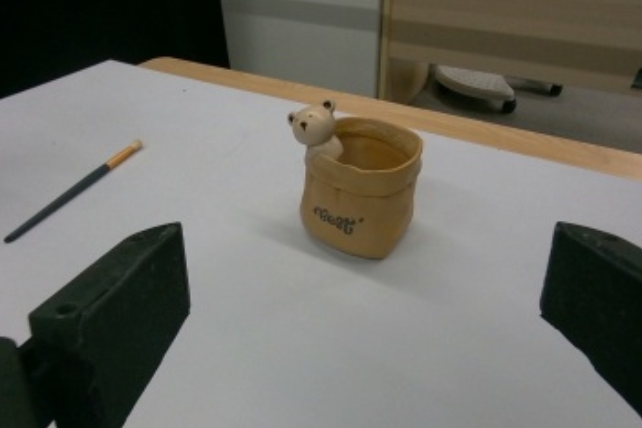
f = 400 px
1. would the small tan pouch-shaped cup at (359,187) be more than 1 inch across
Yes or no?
yes
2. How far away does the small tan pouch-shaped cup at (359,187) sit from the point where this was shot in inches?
9.6
